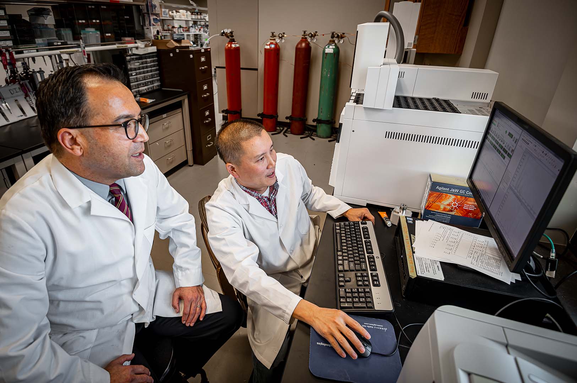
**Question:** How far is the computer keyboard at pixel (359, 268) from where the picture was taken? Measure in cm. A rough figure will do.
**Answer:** about 111cm

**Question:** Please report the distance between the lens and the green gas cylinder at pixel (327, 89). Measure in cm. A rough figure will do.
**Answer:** about 417cm

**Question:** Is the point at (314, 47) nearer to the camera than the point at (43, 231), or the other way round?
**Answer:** the point at (43, 231)

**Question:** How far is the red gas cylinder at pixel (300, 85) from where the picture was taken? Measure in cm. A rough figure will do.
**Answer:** about 430cm

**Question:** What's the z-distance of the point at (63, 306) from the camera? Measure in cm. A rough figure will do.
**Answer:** about 110cm

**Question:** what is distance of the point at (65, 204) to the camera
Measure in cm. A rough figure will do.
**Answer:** about 106cm

